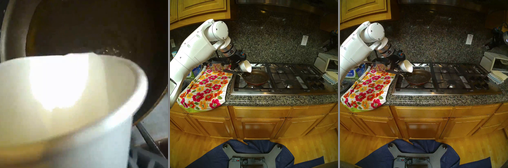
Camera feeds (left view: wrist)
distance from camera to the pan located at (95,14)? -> 21.9 centimeters
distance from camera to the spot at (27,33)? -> 25.4 centimeters
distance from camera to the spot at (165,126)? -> 22.4 centimeters
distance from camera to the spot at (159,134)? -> 22.6 centimeters
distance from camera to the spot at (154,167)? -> 8.7 centimeters
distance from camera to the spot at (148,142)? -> 20.3 centimeters
